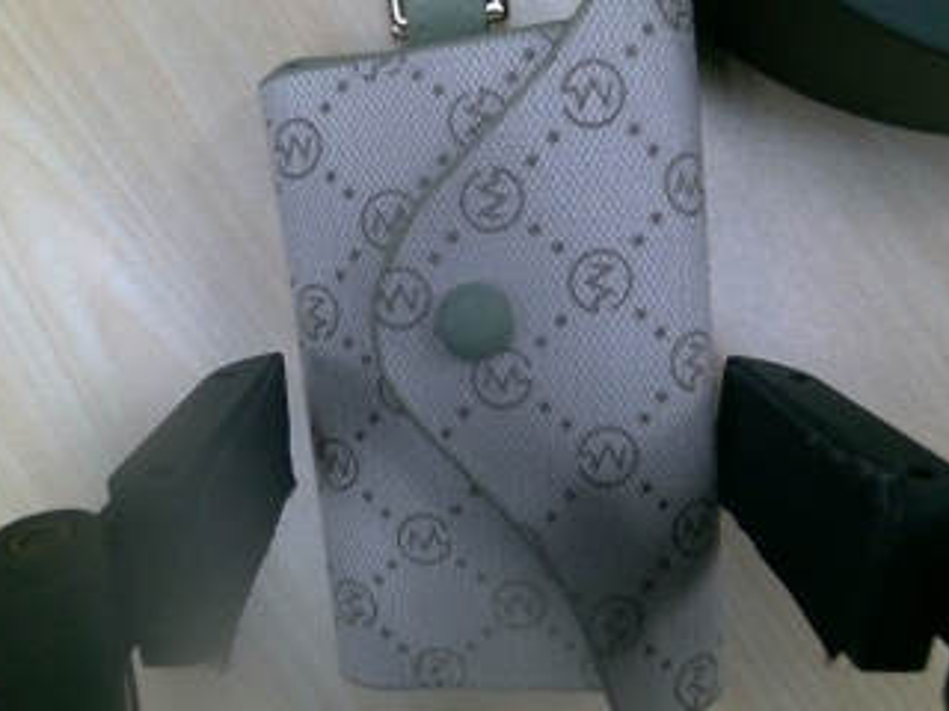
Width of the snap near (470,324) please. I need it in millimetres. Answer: Approx. 10 mm.
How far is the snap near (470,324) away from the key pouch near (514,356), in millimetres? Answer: Approx. 8 mm.
